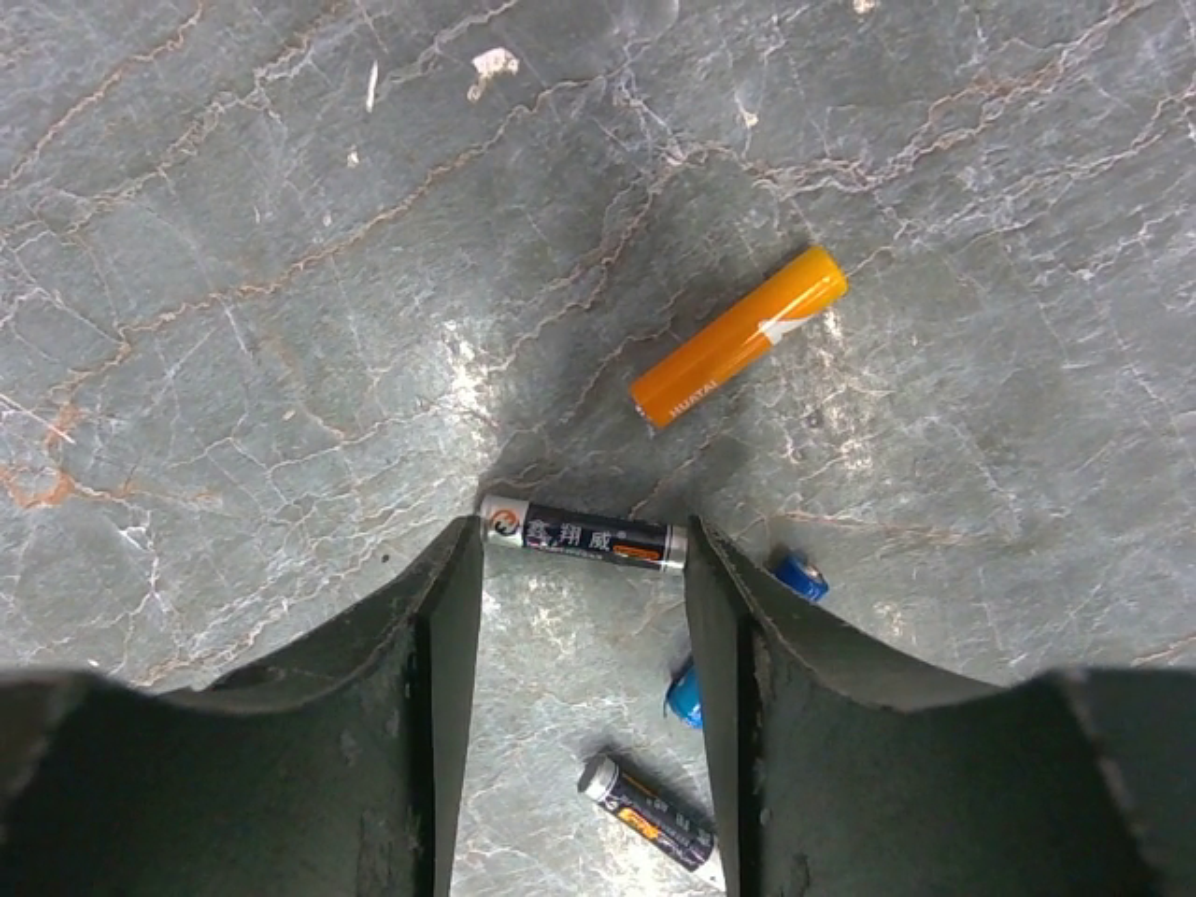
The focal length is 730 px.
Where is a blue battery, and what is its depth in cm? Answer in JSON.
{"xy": [795, 570], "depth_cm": 14.6}
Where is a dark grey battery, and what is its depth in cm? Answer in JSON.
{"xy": [604, 783], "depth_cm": 16.4}
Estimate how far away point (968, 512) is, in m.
0.146
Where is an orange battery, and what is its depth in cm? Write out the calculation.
Position in the image: (811, 281)
Endpoints: (642, 409), (836, 263)
Apparent size = √((836 − 642)² + (409 − 263)²) = 243 px
True size ≈ 4.3 cm
Depth = focal length × true size ÷ apparent size = 730 × 4.3 ÷ 243 = 12.9 cm
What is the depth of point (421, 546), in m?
0.159
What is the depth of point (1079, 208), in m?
0.128
